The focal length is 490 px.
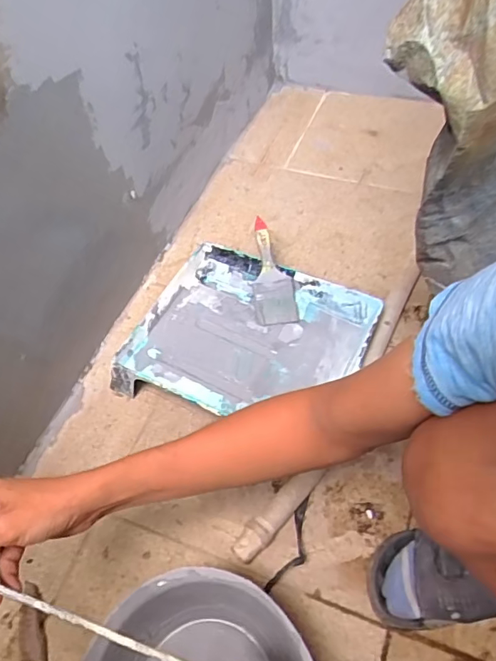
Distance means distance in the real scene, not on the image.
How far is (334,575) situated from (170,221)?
69.3cm

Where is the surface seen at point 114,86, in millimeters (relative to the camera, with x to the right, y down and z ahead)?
(-196, -360, 724)

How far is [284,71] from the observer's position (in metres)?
1.339

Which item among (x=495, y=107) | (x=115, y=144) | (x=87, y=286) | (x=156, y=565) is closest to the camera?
(x=495, y=107)

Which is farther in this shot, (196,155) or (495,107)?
(196,155)

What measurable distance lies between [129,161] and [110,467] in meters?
0.553

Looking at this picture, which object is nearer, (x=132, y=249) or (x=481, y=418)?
(x=481, y=418)

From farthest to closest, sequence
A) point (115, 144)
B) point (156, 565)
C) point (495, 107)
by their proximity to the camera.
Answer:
point (115, 144)
point (156, 565)
point (495, 107)

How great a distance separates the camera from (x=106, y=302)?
0.880 m

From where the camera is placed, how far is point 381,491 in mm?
686

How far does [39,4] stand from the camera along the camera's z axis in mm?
799

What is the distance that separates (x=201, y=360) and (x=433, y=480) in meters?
0.531

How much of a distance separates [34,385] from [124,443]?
158mm

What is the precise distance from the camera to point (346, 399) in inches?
16.10

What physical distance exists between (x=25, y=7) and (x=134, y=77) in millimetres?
246

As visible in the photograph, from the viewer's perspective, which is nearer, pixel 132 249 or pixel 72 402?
pixel 72 402

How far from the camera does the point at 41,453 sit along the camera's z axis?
2.435 feet

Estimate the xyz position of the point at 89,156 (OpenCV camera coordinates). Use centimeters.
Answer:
(-23.3, -25.6, 72.3)

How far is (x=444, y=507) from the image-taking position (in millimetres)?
281

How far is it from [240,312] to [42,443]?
376mm

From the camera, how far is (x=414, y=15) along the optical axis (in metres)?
0.333

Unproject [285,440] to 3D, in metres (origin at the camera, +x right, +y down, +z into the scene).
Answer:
(0.033, 0.097, 0.430)

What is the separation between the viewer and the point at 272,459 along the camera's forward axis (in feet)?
1.423
